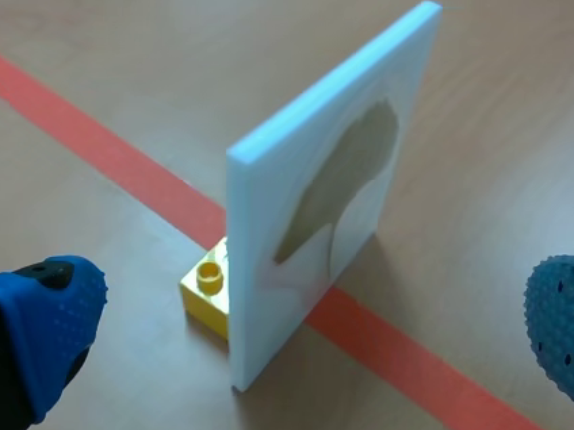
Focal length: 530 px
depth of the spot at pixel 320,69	27.7 centimeters
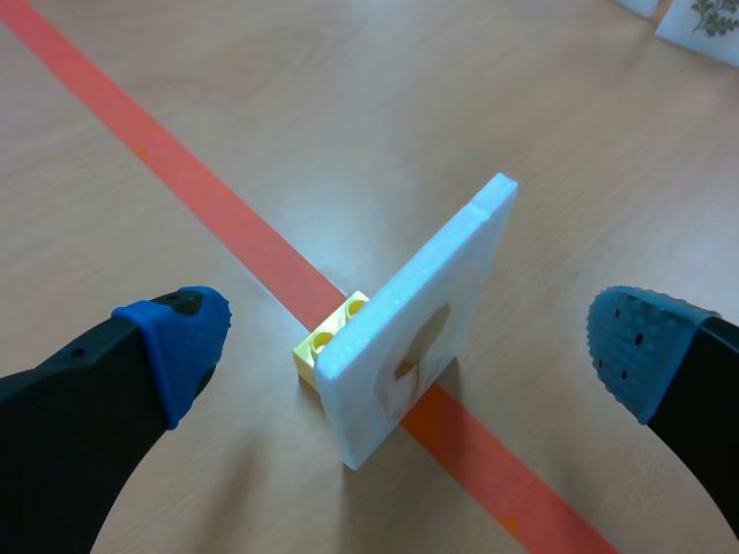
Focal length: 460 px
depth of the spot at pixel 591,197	20.5 centimeters
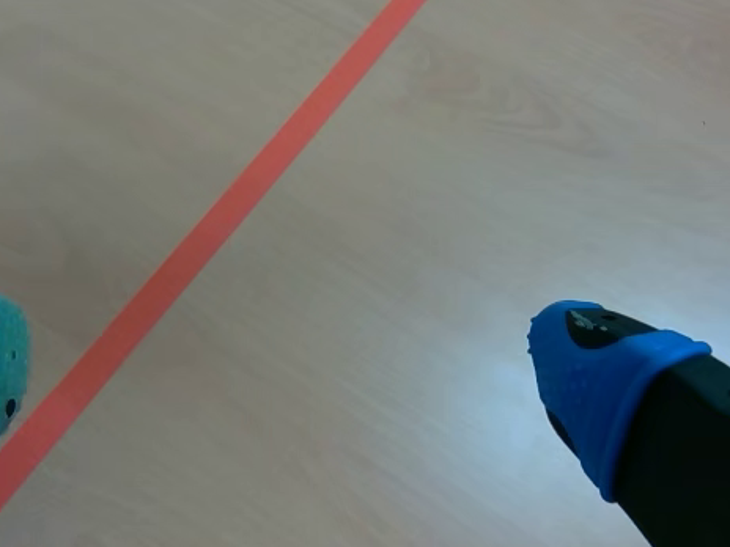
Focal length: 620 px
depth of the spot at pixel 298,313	32.5 centimeters
